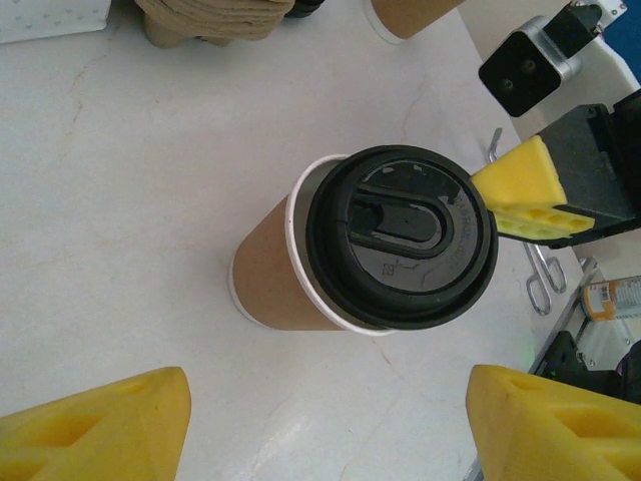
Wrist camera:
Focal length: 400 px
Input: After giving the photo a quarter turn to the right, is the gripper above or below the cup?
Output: above
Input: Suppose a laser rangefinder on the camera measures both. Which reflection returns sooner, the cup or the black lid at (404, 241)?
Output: the black lid
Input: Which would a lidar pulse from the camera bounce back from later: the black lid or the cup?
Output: the cup
